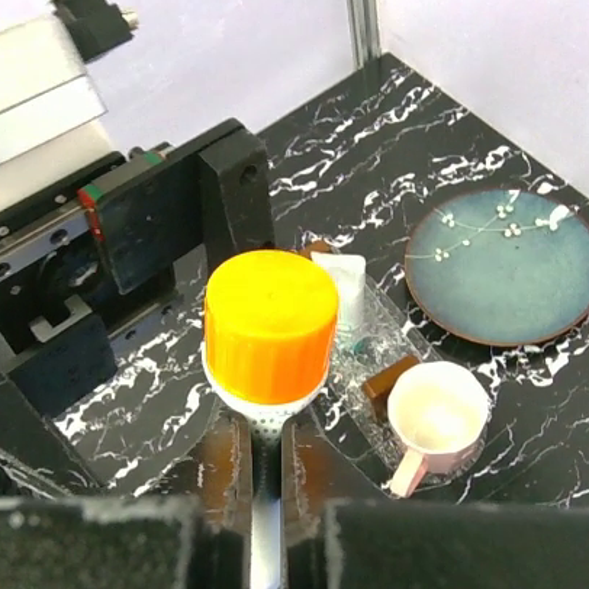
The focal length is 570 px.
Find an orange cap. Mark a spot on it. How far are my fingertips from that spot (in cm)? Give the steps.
Where the fingertips would meet: at (270, 405), depth ≈ 14.9 cm
Orange cap: at (273, 299), depth ≈ 11.0 cm
Forward = object depth - fingertip depth = 11.0 - 14.9 = -3.9 cm
Right of the fingertips ≈ 0.1 cm
Down from the fingertips ≈ -2.5 cm
Straight-line distance = √(forward² + right² + down²) = √((-3.9)² + 0.1² + (-2.5)²) = 4.6 cm
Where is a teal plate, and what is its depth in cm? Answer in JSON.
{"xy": [505, 263], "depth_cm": 65.4}
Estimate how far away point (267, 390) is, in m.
0.115
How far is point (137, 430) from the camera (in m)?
0.667
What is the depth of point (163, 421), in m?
0.665
